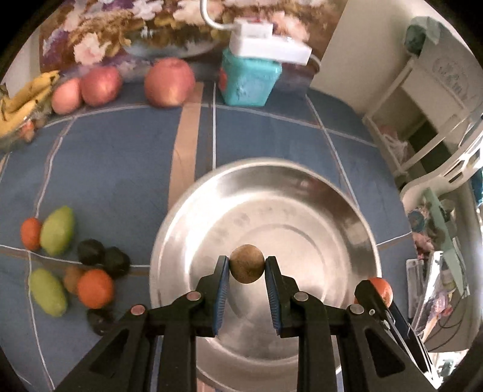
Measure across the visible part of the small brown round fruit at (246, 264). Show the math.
Real span ≈ 2.6 cm
Edges: (238, 247), (255, 281)
Apparent span = √((255 − 238)² + (281 − 247)²) = 38 px
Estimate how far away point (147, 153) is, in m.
0.184
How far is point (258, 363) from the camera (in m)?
0.130
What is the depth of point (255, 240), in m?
0.183
